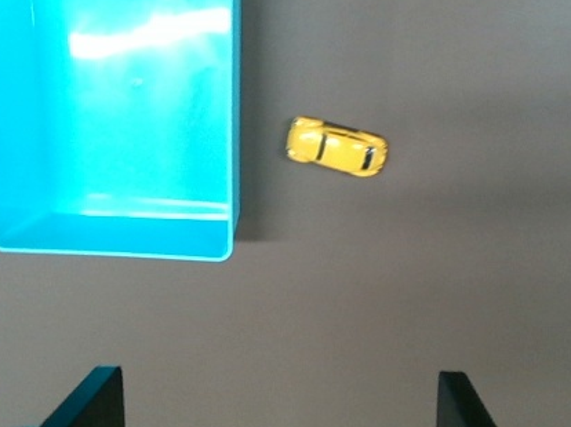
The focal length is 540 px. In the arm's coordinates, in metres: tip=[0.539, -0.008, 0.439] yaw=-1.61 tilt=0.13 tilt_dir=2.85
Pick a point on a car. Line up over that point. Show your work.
Car: pixel (352, 152)
Where the gripper would land: (317, 172)
Offset right in the picture: about 0.037 m
Offset up in the picture: about 0.025 m
Picture right, in the arm's axes = (cos(yaw), sin(yaw)) = (cos(-1.61), sin(-1.61)) = (-0.039, -0.999)
Picture up, in the arm's axes = (-sin(yaw), cos(yaw)) = (0.999, -0.039)
Move = offset right * picture right + offset up * picture up = 0.037 * (-0.039, -0.999) + 0.025 * (0.999, -0.039) = (0.024, -0.038) m
New position = tip + move = (0.539, -0.008) + (0.024, -0.038) = (0.563, -0.046) m
Length of the move = sqrt(0.024^2 + (-0.038)^2) = 0.045 m
Lined up before the move (within 0.02 m)? 0.045 >= 0.02, so no
